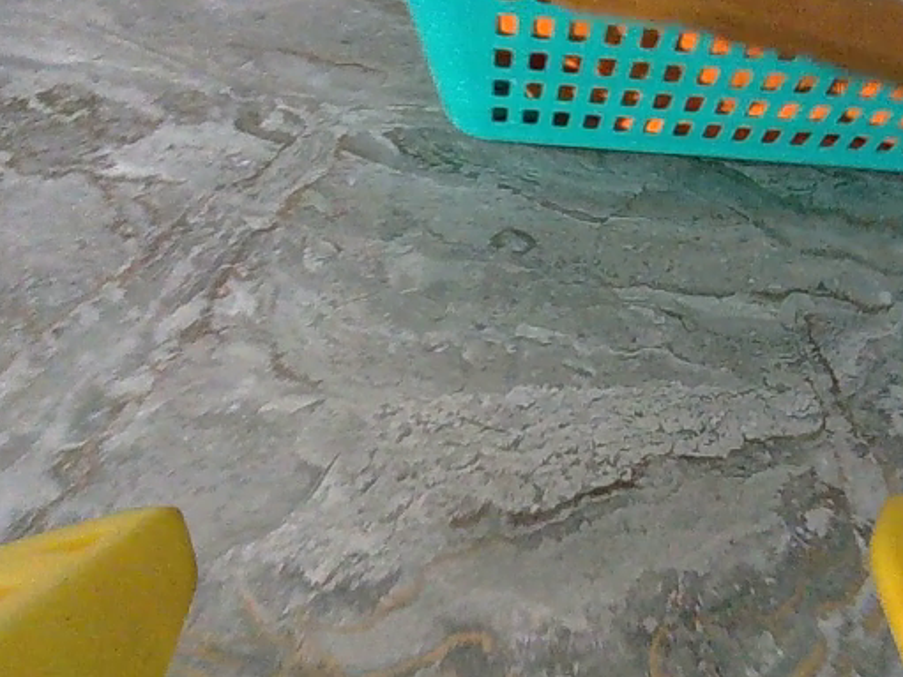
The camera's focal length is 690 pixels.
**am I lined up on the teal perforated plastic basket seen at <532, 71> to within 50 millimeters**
yes

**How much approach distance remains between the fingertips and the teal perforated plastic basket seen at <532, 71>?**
Still 6 inches.

